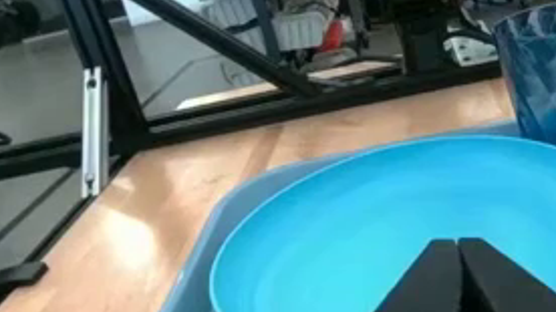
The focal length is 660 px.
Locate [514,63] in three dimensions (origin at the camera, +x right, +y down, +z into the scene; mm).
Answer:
(163, -64, 426)

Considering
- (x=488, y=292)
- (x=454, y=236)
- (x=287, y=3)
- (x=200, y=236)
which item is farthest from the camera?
(x=287, y=3)

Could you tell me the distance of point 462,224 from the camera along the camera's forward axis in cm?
41.9

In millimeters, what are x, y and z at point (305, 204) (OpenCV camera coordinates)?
(22, 36, 487)

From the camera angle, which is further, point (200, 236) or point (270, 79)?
point (270, 79)

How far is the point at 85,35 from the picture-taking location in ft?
2.386

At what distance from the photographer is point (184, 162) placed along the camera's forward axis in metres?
0.705

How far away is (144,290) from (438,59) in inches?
15.92

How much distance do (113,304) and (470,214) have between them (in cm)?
25.4

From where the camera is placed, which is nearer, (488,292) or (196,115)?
(488,292)

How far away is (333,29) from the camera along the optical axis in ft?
9.743

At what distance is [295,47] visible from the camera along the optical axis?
270.7cm

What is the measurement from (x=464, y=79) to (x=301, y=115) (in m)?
0.185

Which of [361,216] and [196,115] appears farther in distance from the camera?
[196,115]

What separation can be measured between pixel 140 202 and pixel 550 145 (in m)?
0.389

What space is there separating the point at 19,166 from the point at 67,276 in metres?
0.319

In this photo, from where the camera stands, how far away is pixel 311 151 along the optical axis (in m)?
0.633

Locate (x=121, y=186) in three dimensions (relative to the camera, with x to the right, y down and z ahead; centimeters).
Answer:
(-15.5, 3.1, 69.7)

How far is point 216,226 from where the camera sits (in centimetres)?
50.4

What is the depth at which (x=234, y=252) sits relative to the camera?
0.425m

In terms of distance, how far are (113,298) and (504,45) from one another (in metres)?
0.327

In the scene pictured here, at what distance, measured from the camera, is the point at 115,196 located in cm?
67.7

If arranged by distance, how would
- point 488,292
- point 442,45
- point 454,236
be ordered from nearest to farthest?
point 488,292 < point 454,236 < point 442,45
